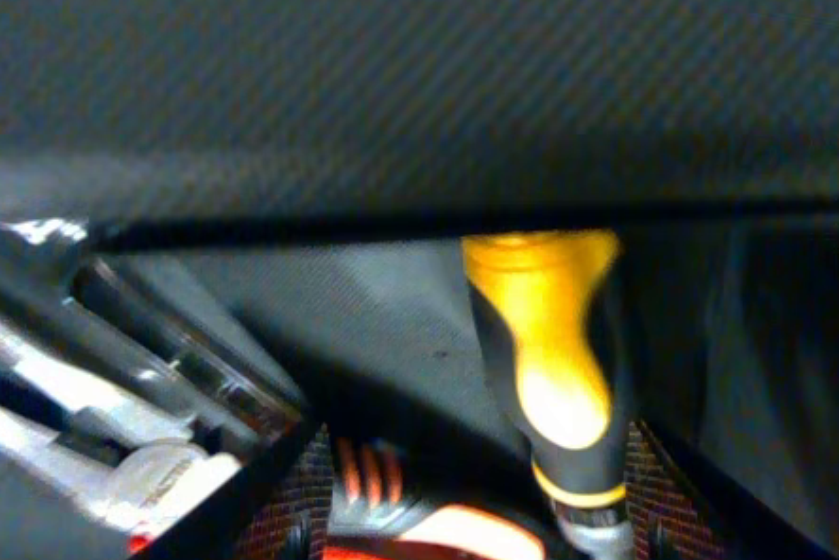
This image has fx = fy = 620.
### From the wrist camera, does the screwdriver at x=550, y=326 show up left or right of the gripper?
right

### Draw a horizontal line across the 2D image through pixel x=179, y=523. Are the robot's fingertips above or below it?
above

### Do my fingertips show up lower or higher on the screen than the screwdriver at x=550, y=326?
lower

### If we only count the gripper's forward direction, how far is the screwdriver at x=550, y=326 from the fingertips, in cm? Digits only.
0.5

